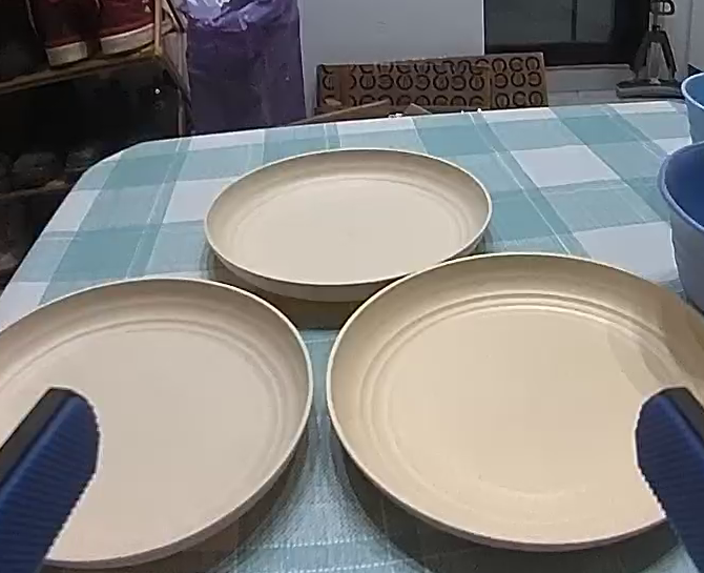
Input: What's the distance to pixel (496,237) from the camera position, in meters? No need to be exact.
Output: About 0.44 meters.
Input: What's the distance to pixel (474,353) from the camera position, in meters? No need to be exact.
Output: About 0.33 meters.
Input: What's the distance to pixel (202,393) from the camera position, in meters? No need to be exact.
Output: About 0.33 meters.
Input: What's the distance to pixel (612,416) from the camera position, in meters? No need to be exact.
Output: About 0.29 meters.
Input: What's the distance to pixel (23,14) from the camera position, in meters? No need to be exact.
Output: About 1.01 meters.
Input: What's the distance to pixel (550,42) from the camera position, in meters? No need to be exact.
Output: About 1.98 meters.
